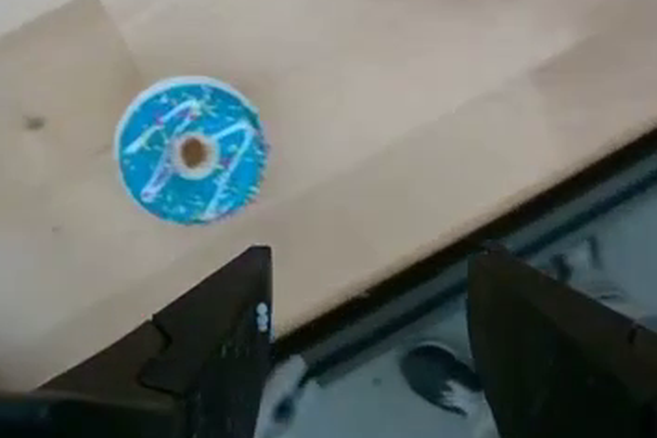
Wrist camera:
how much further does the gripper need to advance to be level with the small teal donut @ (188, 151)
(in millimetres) Roughly 84 millimetres.
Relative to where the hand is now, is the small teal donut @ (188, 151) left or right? For the small teal donut @ (188, 151), it's left.
